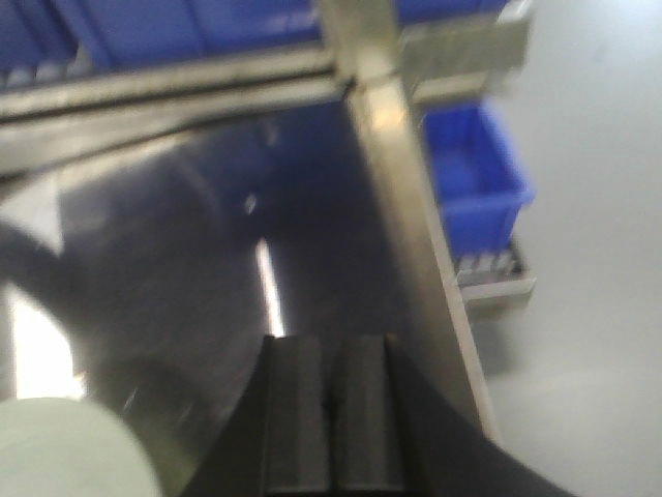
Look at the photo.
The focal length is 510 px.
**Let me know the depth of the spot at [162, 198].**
roughly 46.1 centimeters

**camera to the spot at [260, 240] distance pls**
roughly 39.6 centimeters

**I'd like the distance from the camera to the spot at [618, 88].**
roughly 134.9 centimeters

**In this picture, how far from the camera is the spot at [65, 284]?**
roughly 42.8 centimeters

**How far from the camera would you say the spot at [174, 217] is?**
roughly 44.0 centimeters

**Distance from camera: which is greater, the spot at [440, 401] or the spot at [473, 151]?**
the spot at [473, 151]

